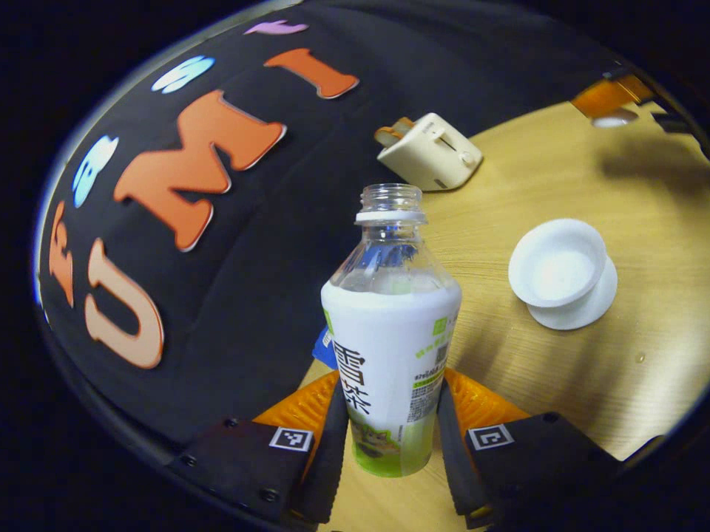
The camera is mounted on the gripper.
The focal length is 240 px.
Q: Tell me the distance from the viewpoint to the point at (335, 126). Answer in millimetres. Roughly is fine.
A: 423 mm.
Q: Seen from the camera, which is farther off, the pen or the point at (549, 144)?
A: Pen not visible.
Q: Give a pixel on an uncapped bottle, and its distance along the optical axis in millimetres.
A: (390, 332), 75 mm
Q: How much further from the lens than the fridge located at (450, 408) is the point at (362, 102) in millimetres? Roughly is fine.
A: Not found.
